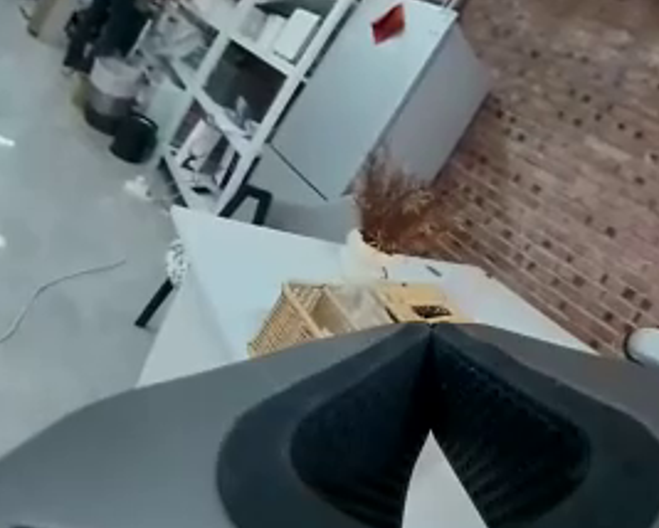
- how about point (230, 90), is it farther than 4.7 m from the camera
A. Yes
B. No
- B
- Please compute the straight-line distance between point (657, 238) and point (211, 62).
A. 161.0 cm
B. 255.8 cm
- B
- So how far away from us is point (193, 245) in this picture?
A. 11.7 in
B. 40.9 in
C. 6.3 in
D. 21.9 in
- D
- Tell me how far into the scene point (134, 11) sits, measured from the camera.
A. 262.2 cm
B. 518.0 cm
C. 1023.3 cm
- A
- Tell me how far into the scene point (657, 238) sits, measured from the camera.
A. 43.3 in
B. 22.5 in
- A
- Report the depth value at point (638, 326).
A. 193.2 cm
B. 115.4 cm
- B
